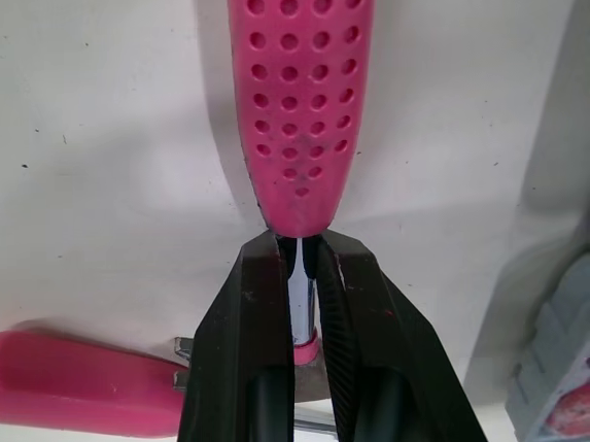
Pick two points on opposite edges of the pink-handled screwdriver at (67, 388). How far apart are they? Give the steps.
Real size ≈ 2.5 cm
Edge pixels: (63, 430), (73, 337)
Size in the image = sqrt((73 - 63)^2 + (430 - 337)^2) = 94 px
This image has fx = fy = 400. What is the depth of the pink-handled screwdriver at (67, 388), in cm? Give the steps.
Distance = focal length * real size / size in the image = 400 * 2.5 / 94 = 10.6 cm
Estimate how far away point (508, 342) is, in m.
0.137
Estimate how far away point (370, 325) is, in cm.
6.5
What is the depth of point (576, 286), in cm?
10.3
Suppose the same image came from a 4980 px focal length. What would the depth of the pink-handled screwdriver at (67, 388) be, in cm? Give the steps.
Distance = focal length * real size / size in the image = 4980 * 2.5 / 94 = 132.4 cm
